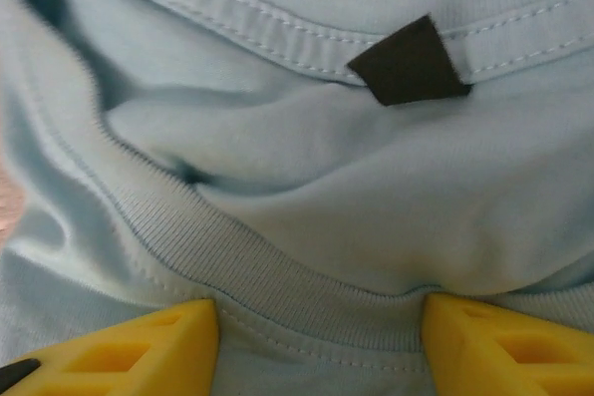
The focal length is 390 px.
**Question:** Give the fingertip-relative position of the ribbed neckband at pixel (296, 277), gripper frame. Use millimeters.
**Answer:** Left 6 millimetres, up 8 millimetres, forward 4 millimetres

